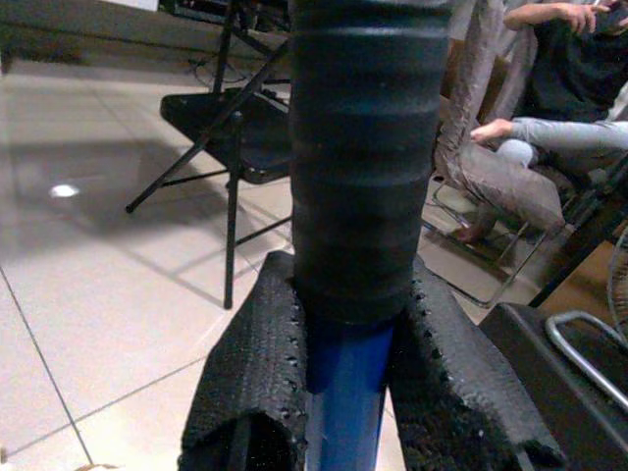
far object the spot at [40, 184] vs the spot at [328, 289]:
spot at [40, 184]
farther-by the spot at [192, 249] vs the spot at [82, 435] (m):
0.414
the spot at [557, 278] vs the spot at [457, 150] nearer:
spot at [557, 278]
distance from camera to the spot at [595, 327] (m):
0.850
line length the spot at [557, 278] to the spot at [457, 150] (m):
0.471
